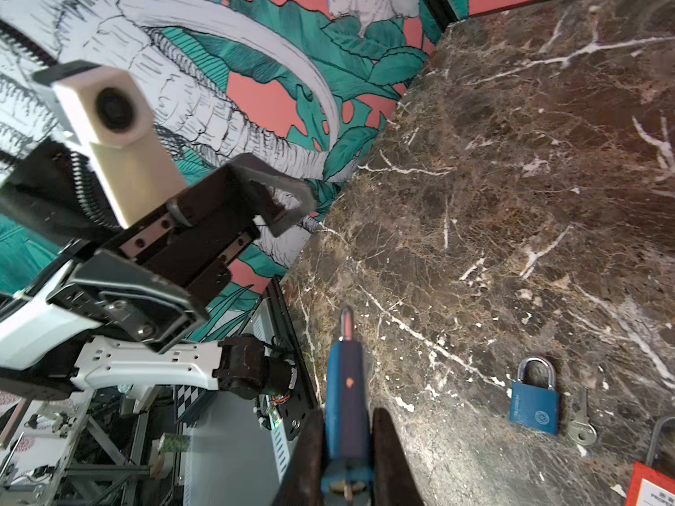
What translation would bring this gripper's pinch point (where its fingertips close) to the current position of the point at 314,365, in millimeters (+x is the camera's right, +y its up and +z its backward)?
(-42, -144, -431)

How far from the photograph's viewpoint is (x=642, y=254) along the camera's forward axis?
0.25 meters

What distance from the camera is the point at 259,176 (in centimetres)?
20.8

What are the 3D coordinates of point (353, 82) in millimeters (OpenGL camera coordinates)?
(39, 368, -667)

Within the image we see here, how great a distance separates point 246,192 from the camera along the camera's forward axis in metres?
0.23

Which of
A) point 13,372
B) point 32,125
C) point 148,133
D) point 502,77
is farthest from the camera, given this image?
point 32,125

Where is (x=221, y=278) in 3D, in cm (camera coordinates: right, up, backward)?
(-8.8, -1.9, -21.7)

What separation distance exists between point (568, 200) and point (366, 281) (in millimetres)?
303

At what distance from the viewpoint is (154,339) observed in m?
0.17

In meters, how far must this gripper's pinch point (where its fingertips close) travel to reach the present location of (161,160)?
0.20

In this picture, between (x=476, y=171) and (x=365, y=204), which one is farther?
(x=365, y=204)

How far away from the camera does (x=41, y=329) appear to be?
0.999ft

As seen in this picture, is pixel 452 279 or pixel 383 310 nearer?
pixel 452 279

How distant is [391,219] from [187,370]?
413 millimetres

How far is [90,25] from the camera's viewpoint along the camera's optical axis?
484 mm

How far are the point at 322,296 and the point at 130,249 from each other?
426 mm

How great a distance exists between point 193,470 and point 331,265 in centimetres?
59.7

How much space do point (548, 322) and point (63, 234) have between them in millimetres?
437

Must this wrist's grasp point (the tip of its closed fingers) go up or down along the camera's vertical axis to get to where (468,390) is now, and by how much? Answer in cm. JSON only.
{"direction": "down", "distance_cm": 9.1}

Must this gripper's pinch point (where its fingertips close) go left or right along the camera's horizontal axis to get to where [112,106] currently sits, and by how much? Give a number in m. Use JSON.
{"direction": "left", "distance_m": 0.125}

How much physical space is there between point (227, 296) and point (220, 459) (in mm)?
358

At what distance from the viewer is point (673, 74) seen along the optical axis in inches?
11.28

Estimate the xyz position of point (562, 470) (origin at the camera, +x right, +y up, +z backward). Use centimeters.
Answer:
(19.2, -17.4, -23.0)

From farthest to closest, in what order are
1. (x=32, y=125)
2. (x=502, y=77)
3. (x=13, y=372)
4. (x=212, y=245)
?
(x=32, y=125)
(x=502, y=77)
(x=13, y=372)
(x=212, y=245)

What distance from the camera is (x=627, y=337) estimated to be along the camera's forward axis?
0.23 m

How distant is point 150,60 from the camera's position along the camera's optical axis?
528 millimetres

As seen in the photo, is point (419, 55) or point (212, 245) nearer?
point (212, 245)
